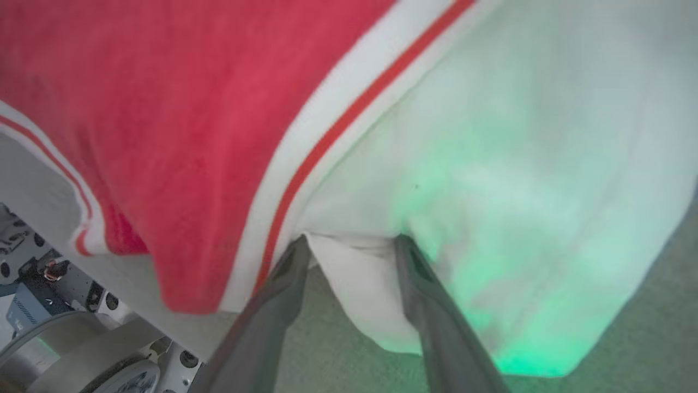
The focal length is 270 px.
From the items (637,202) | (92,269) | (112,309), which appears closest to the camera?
(637,202)

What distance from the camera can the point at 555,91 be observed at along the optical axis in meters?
0.08

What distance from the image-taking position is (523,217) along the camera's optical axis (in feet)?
0.31

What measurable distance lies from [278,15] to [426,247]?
0.10 m

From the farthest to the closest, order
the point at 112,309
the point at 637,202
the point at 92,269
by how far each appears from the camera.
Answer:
1. the point at 112,309
2. the point at 92,269
3. the point at 637,202

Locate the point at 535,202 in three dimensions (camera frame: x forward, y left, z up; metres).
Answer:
(0.092, -0.066, -0.002)

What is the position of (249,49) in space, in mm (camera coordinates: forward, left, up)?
(91, 33, 50)

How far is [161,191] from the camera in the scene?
10.4 cm

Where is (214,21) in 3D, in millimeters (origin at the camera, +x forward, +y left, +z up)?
(90, 45, 59)

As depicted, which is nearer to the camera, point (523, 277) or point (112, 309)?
point (523, 277)

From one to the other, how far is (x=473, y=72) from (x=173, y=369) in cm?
41.1

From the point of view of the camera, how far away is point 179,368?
309mm

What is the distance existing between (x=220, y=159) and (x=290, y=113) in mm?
32

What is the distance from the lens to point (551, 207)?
9.2 cm

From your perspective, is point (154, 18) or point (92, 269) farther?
point (92, 269)

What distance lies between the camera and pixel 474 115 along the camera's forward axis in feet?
0.29

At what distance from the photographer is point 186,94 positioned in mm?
99

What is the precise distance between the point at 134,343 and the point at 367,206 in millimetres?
329

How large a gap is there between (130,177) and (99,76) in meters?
0.04

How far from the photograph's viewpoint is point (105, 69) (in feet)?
0.33

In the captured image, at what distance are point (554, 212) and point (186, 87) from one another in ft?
0.46

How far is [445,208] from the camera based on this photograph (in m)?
0.10

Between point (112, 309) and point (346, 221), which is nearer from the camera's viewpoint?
point (346, 221)
